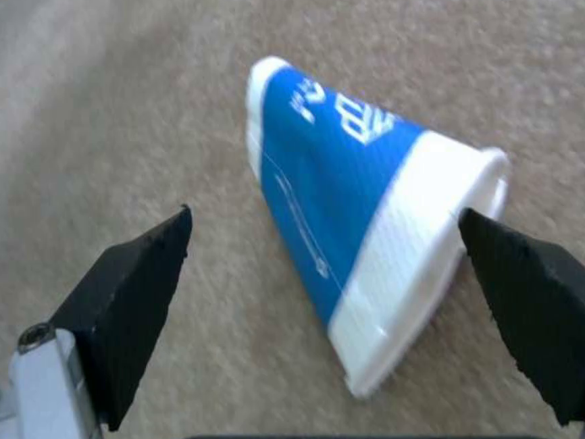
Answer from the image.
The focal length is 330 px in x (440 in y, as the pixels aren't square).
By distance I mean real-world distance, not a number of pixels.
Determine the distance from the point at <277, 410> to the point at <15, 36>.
0.827 m

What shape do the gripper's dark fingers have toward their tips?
They taper to narrow, pointed tips, like wedges.

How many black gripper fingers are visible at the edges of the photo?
Two black gripper fingers are visible.

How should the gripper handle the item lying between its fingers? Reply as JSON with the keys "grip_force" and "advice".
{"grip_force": "gentle", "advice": "Close the fingers slowly around its sides and lift without squeezing hard, since it is already crumpled and could be crushed further."}

